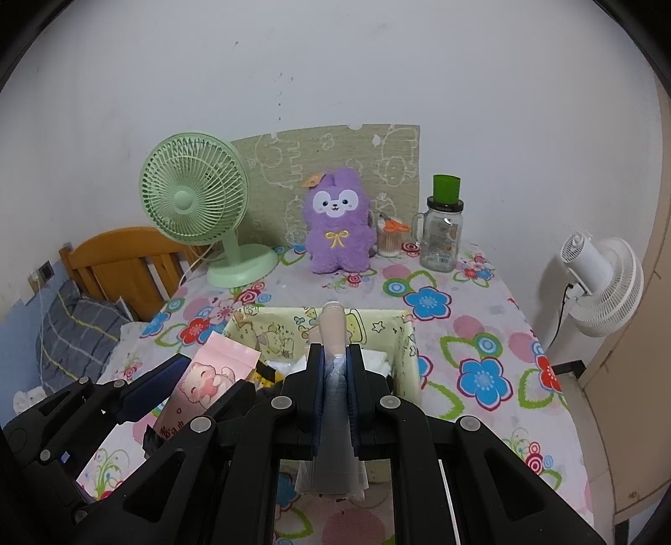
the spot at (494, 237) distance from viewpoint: 57.1 cm
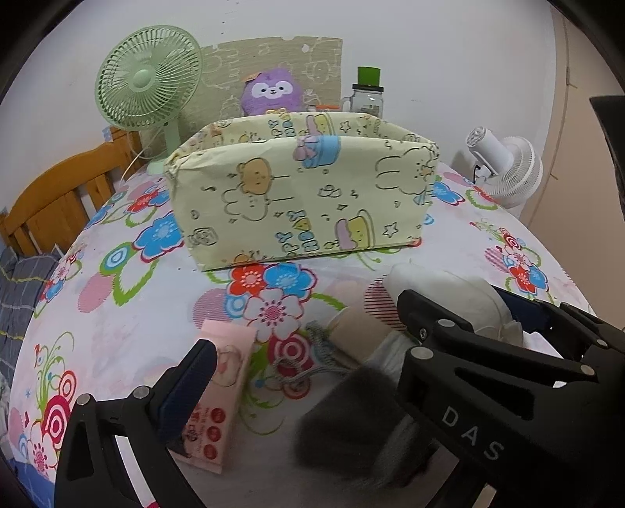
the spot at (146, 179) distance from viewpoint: 38.0 cm
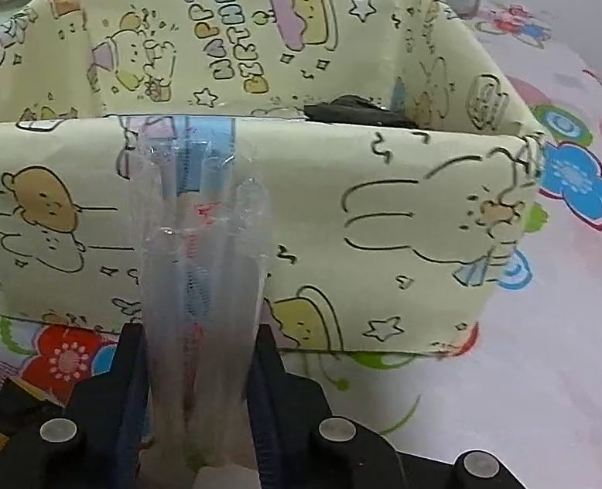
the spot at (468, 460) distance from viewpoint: 7.5 cm
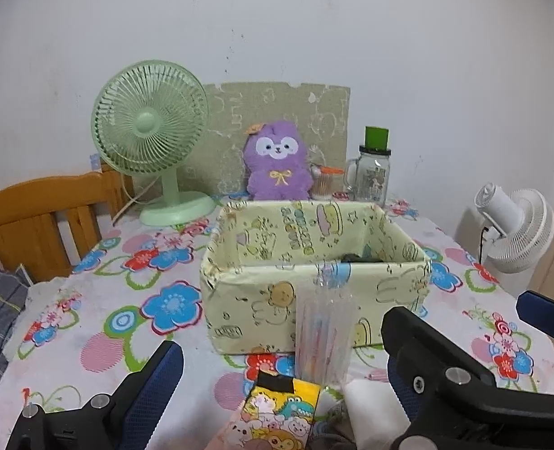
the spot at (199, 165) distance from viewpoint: 67.3 cm
